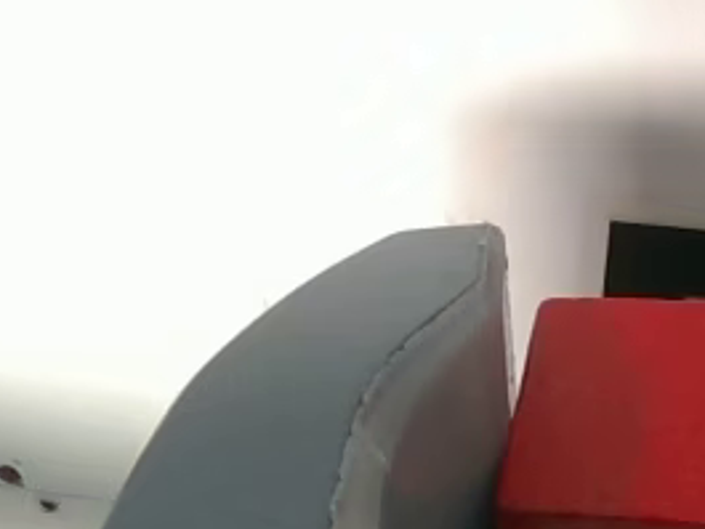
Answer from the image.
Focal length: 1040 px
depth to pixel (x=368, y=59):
21 cm
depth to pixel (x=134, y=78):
22 cm
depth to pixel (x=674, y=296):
22 cm
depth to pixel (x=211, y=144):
23 cm
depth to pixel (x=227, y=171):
23 cm
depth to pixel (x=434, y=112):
21 cm
